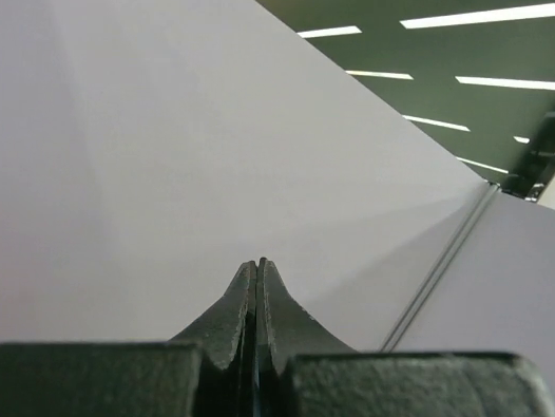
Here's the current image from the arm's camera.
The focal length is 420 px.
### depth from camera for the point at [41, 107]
The depth is 67.0 cm.

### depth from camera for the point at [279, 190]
The depth is 89.1 cm.

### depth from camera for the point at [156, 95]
The depth is 73.4 cm.

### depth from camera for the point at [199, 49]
The depth is 73.8 cm.

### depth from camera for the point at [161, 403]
The depth is 3.0 cm.

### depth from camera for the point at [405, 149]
The depth is 98.4 cm.

